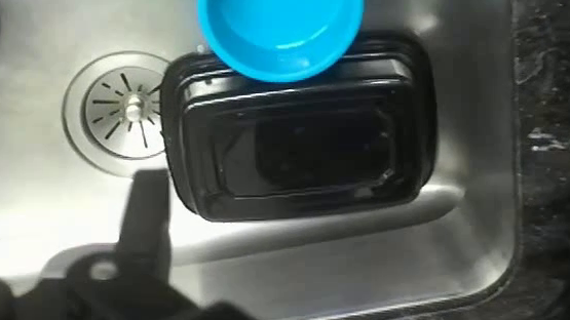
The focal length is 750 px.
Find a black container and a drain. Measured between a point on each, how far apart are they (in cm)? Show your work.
Black container: pixel (314, 147), depth ≈ 58.3 cm
Drain: pixel (113, 93), depth ≈ 61.1 cm
Difference in the image plane ≈ 16.6 cm
Depth difference = 61.1 - 58.3 = 2.8 cm
Straight-line distance = √(difference in the image plane² + depth difference²) = √(16.6² + 2.8²) = 16.8 cm
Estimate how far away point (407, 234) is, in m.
0.63
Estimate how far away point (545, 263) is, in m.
0.53
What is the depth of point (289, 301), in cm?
58.9
